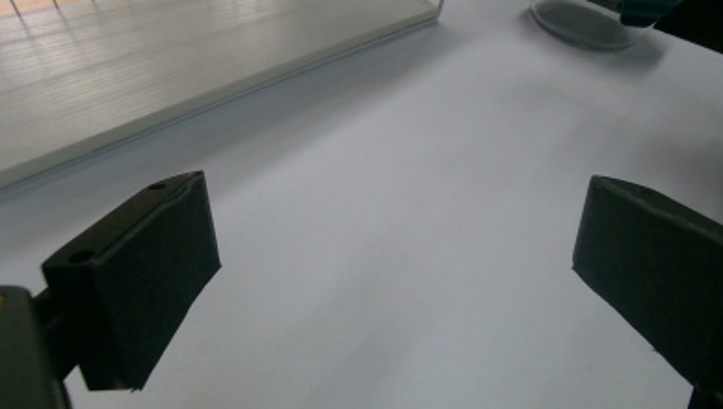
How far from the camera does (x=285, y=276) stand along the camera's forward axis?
203mm

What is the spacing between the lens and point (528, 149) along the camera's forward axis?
296mm

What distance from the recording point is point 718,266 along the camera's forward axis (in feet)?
0.204

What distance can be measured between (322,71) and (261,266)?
0.184 metres

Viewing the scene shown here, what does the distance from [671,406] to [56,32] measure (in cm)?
43.3

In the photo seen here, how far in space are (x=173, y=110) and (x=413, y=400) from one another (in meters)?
0.216

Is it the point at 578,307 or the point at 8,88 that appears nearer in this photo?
the point at 578,307

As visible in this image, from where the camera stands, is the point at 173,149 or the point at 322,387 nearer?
the point at 322,387

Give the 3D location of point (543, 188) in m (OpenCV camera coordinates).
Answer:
(0.123, -0.011, 0.271)

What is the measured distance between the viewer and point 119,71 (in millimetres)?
268

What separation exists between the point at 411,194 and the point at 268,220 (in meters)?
0.088

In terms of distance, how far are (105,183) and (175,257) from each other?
0.588 ft

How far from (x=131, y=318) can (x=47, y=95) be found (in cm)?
24.6

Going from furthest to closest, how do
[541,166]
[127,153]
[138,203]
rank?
1. [541,166]
2. [127,153]
3. [138,203]

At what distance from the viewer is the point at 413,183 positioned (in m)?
0.257

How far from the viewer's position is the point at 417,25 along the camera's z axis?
388mm

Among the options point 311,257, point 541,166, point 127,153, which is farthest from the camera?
point 541,166

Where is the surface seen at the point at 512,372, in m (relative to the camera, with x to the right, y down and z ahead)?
(0.070, 0.078, 0.186)

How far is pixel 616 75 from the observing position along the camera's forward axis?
389 millimetres

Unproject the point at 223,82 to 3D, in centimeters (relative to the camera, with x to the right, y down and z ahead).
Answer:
(-9.4, -8.3, 27.5)

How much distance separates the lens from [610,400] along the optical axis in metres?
0.183

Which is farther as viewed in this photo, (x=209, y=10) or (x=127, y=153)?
(x=209, y=10)

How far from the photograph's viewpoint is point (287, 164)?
25.3 centimetres
